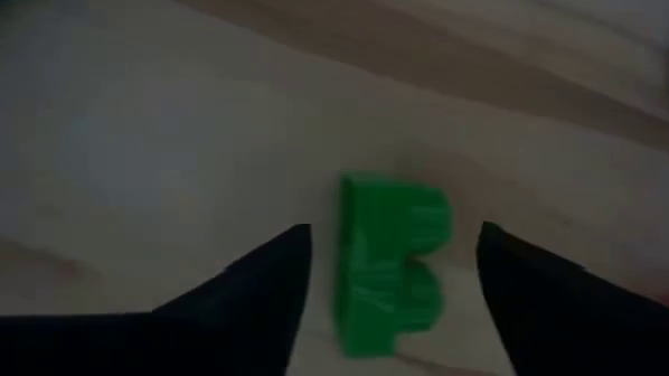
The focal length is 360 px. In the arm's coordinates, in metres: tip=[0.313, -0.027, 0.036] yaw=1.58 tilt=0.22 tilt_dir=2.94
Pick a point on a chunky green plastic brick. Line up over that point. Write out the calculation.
Chunky green plastic brick: at (385, 257)
Spot straight below the gripper: (391, 226)
Offset right in the image ~ -0.002 m
Offset up in the image ~ -0.011 m
Image right, in the arm's axes = (cos(yaw), sin(yaw)) = (cos(1.58), sin(1.58)) = (-0.009, 1.000)
Image up, in the arm's axes = (-sin(yaw), cos(yaw)) = (-1.000, -0.009)
Move = offset right * image right + offset up * image up = -0.002 * (-0.009, 1.000) + (-0.011) * (-1.000, -0.009) = (0.011, -0.002) m
Goal = tip + move = (0.313, -0.027) + (0.011, -0.002) = (0.324, -0.029) m
Distance to move = sqrt(0.011**2 + (-0.002)**2) = 0.011 m
Already lined up (within 0.02 m)? 0.011 < 0.02, so yes
